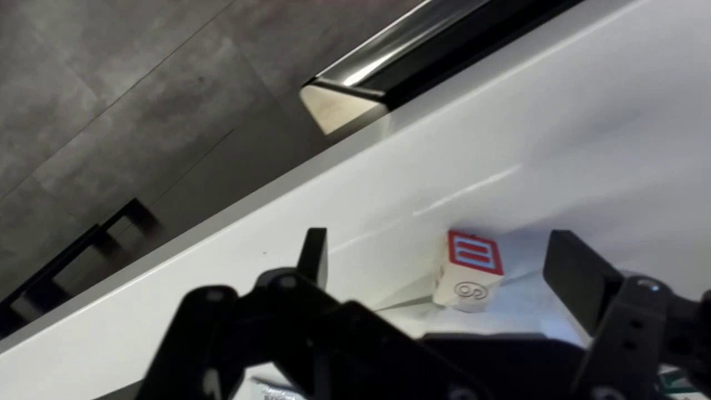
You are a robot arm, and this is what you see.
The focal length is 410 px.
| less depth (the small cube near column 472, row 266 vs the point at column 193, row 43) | The small cube near column 472, row 266. |
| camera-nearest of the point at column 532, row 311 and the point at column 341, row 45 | The point at column 532, row 311. |
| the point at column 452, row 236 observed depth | 22.8cm. |
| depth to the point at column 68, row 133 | 128.1cm. |
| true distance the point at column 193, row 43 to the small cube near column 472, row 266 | 109.3cm. |
